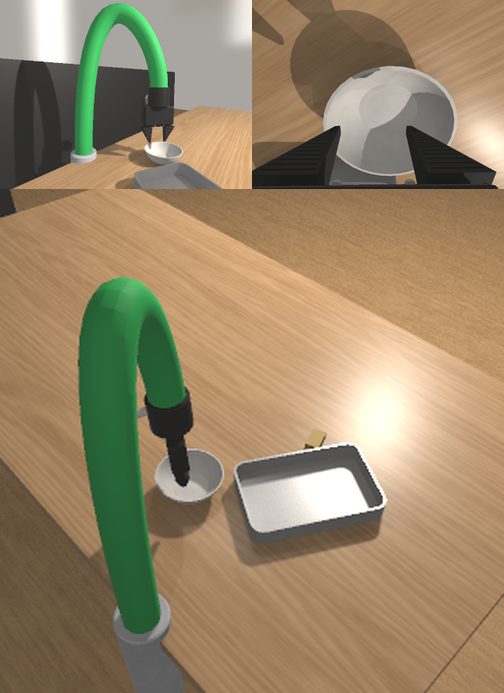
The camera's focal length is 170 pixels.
- How far does the camera sit from the spot at pixel x=503, y=116? (Unit: centimetres) Just the number.
= 20.1
- Which is more close to camera, the bowl located at x=387, y=116 or the spot at pixel x=410, y=58?
= spot at pixel x=410, y=58
- Let me know the depth of the spot at pixel x=484, y=3. (Unit: centimetres) Just the number.
= 15.0
- how far away is the spot at pixel x=252, y=65 from the camera in this shot
(Unit: centimetres) Just the number.
= 17.9
- Find the depth of the spot at pixel x=483, y=53. (Unit: centimetres) Just the number.
= 16.9
- Depth-wise, which is further back, the spot at pixel x=471, y=89 or the spot at pixel x=276, y=21?
= spot at pixel x=471, y=89
